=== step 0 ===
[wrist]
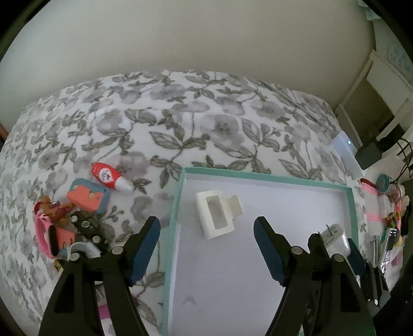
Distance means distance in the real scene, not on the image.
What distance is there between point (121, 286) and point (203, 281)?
About 139 mm.
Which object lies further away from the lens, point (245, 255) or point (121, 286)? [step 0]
Point (245, 255).
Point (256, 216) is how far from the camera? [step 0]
About 196 mm.
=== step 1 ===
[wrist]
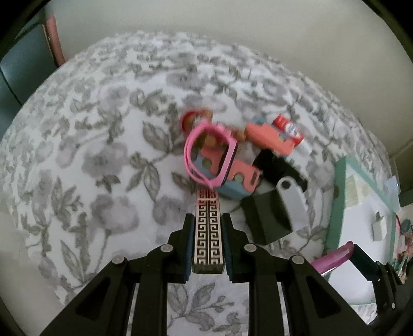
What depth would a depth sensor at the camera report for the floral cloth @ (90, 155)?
About 176 mm.
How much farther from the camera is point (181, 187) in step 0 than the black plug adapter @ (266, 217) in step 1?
41 mm.
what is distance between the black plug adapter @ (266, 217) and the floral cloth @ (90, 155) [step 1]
About 231 mm.
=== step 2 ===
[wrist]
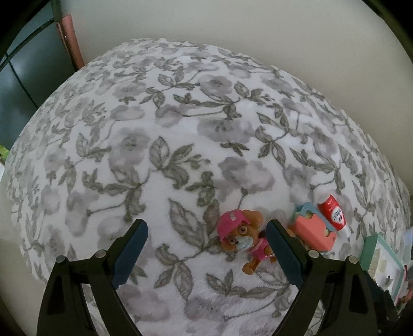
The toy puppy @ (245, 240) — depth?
About 126 mm.
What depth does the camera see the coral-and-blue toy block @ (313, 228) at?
About 143 mm.
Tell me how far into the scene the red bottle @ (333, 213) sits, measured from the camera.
About 153 mm.
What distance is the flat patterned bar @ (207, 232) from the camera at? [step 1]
About 109 mm.
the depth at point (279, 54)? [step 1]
About 338 mm.
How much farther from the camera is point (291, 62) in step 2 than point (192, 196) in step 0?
84 mm.
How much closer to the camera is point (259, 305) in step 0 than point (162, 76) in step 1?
91 mm.
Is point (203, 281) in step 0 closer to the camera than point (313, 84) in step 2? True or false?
True.
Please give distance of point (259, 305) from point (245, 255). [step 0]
About 76 mm.
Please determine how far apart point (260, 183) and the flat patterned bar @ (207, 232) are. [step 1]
About 107 mm.
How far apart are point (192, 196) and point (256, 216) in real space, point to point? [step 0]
About 87 mm.
